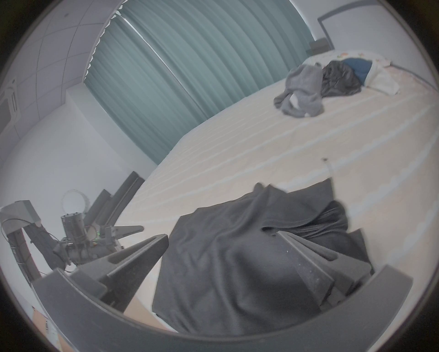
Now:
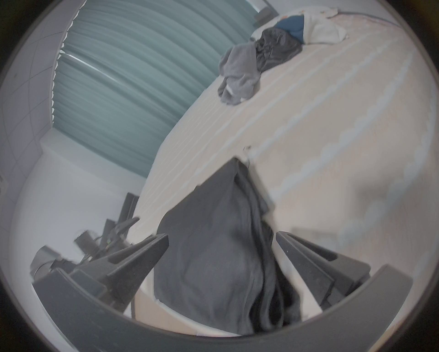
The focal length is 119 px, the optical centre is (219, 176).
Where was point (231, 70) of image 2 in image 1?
[303, 84]
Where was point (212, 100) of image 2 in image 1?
[261, 107]
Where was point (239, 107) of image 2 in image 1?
[303, 121]
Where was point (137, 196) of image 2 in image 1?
[142, 178]
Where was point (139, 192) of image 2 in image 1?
[145, 174]
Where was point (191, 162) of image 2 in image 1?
[236, 158]
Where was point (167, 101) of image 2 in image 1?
[203, 96]
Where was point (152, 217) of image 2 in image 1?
[164, 204]
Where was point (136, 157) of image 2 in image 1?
[154, 140]
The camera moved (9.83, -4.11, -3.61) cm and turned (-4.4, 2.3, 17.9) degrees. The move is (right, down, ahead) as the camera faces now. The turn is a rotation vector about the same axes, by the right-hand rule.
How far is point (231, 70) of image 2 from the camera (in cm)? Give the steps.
Same point in image 1: (303, 84)
Lens distortion: too large to triangulate
Depth by eye ≈ 25.3 cm
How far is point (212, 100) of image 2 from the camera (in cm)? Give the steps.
Same point in image 1: (261, 107)
Lens distortion: too large to triangulate
Depth by eye ≈ 52.6 cm
